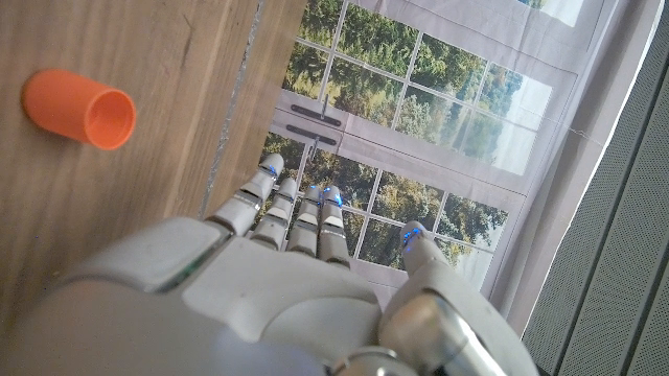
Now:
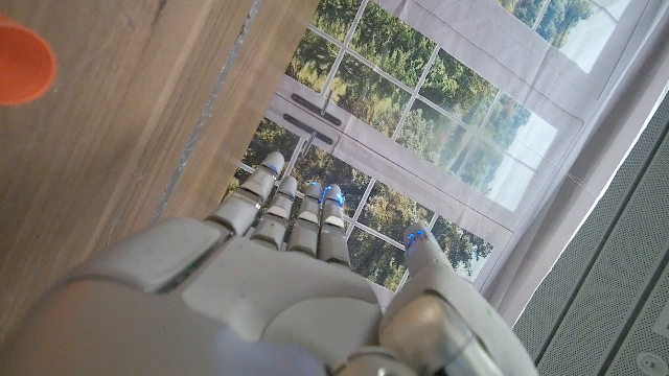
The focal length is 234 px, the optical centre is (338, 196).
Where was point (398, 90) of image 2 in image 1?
[390, 81]
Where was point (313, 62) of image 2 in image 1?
[305, 71]
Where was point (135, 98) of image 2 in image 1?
[173, 133]
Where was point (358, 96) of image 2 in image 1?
[352, 95]
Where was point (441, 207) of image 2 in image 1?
[450, 184]
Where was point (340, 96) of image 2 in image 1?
[336, 98]
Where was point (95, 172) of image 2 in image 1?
[151, 201]
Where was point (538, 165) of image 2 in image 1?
[539, 125]
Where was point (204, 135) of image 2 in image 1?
[224, 156]
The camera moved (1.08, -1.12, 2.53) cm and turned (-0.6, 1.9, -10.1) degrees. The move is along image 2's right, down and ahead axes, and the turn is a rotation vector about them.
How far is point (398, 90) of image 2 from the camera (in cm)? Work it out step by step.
Match in image 1: (390, 81)
Lens distortion: small, but non-square pixels can throw off triangulation
Depth ≈ 55.9 cm
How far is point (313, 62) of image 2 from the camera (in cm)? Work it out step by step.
Match in image 1: (305, 71)
Lens distortion: small, but non-square pixels can throw off triangulation
Depth ≈ 52.6 cm
